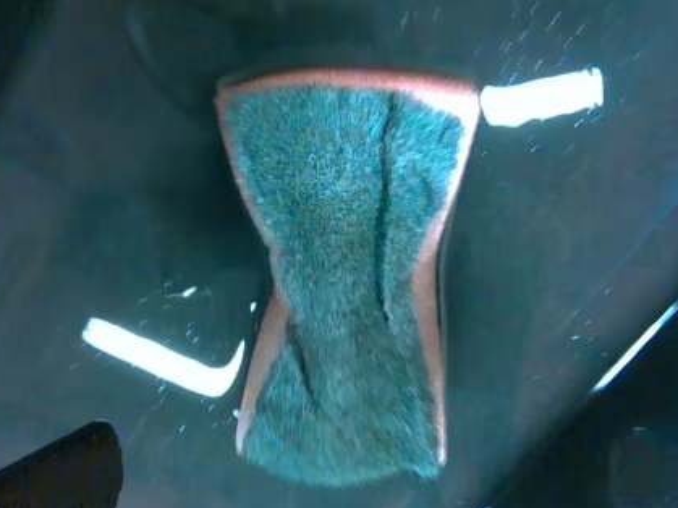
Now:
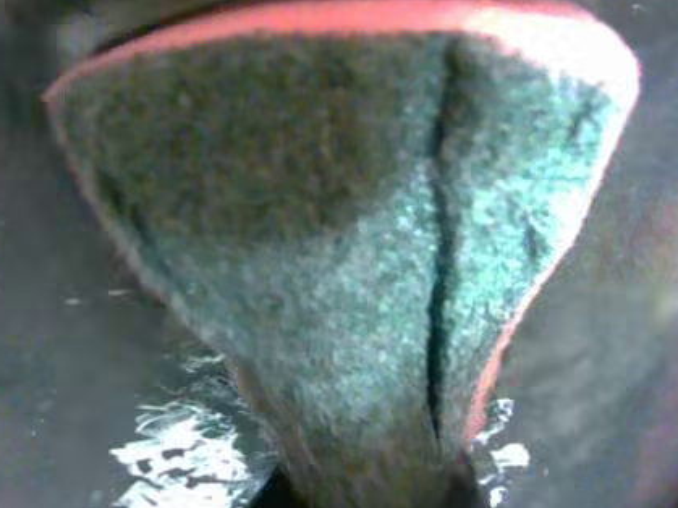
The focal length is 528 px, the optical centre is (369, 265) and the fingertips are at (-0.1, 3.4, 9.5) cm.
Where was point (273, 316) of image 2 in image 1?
[305, 204]
